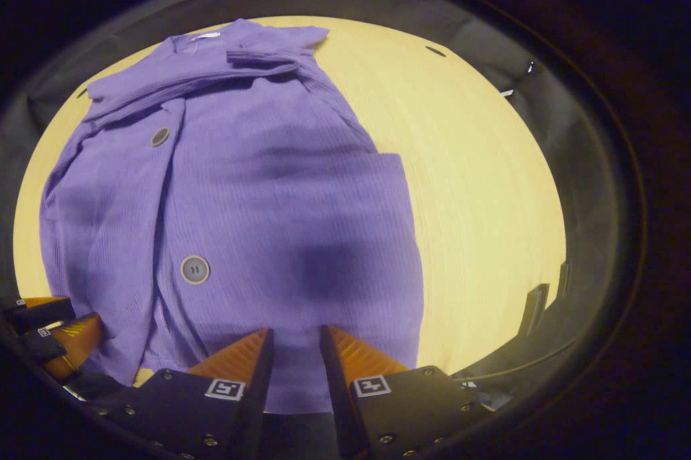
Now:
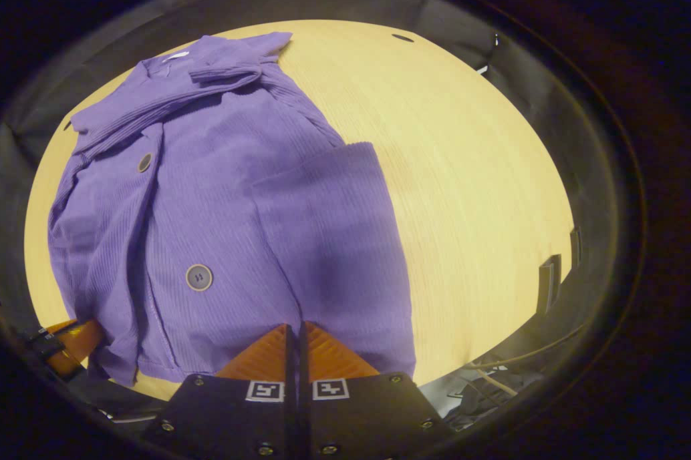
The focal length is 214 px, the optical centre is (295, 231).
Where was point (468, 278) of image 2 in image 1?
[466, 293]
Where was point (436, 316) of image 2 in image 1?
[433, 327]
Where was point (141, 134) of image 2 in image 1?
[160, 107]
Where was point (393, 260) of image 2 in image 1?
[406, 270]
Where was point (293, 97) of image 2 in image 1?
[329, 94]
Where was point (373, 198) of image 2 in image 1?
[397, 208]
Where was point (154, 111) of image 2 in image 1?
[178, 86]
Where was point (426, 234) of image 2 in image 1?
[436, 248]
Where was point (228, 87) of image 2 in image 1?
[264, 73]
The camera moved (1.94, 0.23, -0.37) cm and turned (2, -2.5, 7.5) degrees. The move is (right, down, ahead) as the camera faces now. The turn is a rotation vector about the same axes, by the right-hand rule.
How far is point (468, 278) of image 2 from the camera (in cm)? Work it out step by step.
Match in image 1: (466, 293)
Lens distortion: too large to triangulate
Depth ≈ 12.7 cm
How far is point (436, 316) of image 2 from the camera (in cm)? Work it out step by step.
Match in image 1: (433, 327)
Lens distortion: too large to triangulate
Depth ≈ 12.4 cm
